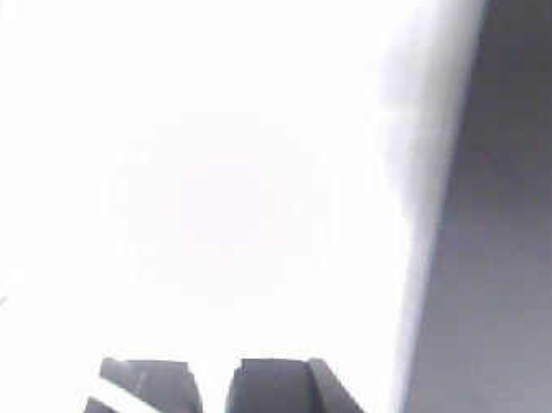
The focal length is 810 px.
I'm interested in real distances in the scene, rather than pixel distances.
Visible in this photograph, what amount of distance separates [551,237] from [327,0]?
0.323ft

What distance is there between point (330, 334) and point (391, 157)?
2.28 inches

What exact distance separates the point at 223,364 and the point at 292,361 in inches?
5.71

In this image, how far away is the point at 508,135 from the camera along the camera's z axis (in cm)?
25.3

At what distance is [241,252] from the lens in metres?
0.253

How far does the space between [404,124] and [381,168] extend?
0.015m

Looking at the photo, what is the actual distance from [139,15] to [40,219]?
0.071 m

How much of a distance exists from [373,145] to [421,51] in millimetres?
31

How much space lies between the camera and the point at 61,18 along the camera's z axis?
25.1cm

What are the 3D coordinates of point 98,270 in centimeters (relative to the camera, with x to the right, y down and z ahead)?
(-5.6, 2.0, 25.4)

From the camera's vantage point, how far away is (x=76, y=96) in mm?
252

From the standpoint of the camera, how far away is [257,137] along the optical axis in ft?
0.828

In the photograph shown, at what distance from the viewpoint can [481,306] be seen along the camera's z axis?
0.256 meters

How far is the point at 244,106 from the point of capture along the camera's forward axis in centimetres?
25.2

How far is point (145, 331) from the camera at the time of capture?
255 millimetres

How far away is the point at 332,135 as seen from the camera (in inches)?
9.94

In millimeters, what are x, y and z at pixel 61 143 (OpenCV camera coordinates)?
(-67, -20, 252)

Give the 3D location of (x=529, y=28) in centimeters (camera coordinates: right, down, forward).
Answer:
(7.5, -5.3, 25.2)
